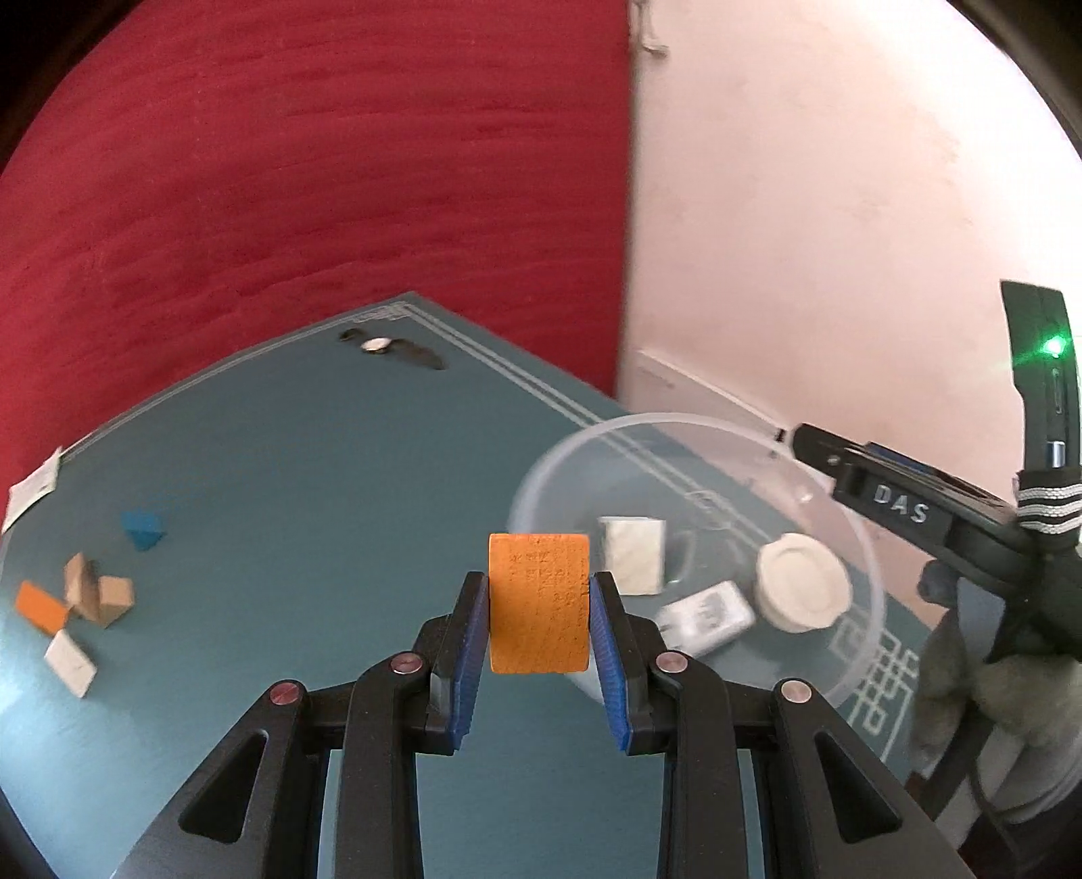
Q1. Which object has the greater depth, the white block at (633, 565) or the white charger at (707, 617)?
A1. The white block is further away.

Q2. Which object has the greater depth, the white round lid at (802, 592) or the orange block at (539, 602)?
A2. The white round lid is further away.

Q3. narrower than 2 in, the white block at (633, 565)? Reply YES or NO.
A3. YES.

